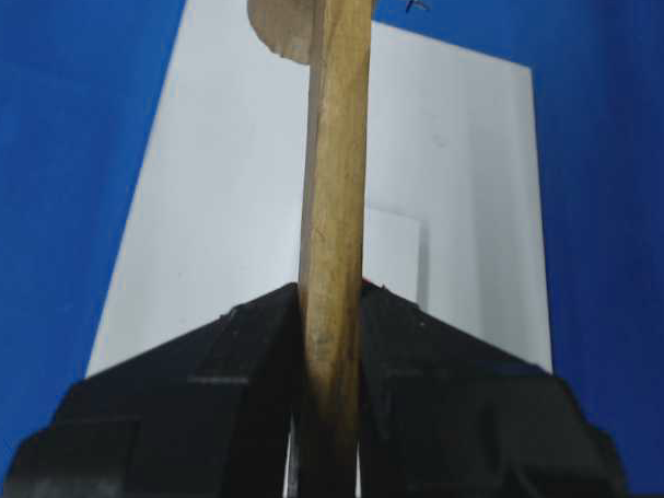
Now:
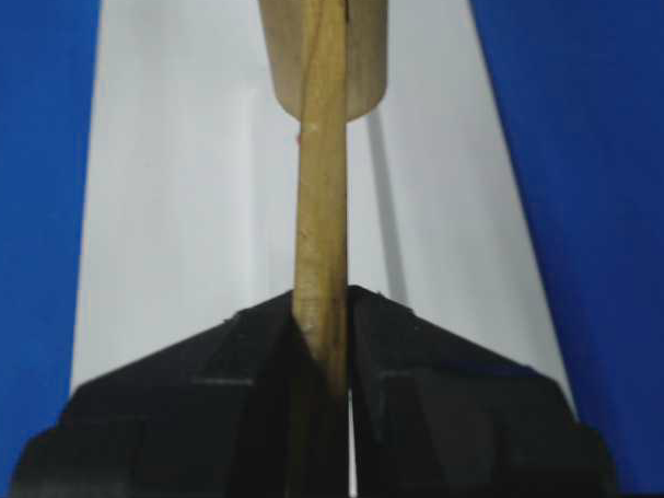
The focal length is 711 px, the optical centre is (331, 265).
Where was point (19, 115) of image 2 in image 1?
[51, 167]
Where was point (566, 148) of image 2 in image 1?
[612, 329]
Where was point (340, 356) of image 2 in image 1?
on the gripper
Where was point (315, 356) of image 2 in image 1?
moved
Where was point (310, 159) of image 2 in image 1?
moved
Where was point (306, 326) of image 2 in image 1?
moved
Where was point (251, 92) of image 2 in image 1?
[302, 190]
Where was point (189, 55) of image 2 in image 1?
[246, 132]
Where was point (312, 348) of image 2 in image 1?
moved
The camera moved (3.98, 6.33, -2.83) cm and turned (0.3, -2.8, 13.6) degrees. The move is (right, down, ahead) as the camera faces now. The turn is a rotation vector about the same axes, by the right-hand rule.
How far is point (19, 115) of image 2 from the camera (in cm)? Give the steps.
Same point in image 1: (51, 167)
Lens distortion: small
Corrected for the turn = (51, 167) rotated by (-0.3, 2.8, -13.6) degrees = (76, 236)
Parallax in y = 236 − 115 = 121 px
Pixels from centre = 236 − 265 = -29 px
Depth = (focal length × move down − pixels from centre × move ahead) ÷ parallax = (711 × 6.33 − (-29) × (-2.83)) ÷ 121 = (4500.63 − 82.07) ÷ 121 = 4418.56 ÷ 121 = 36.5 cm
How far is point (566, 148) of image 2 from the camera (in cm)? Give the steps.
Same point in image 1: (612, 329)
Lens distortion: small
Corrected for the turn = (612, 329) rotated by (-0.3, 2.8, -13.6) degrees = (661, 261)
Parallax in y = 261 − 148 = 113 px
Pixels from centre = 261 − 265 = -4 px
Depth = (focal length × move down − pixels from centre × move ahead) ÷ parallax = (711 × 6.33 − (-4) × (-2.83)) ÷ 113 = (4500.63 − 11.32) ÷ 113 = 4489.31 ÷ 113 = 39.7 cm
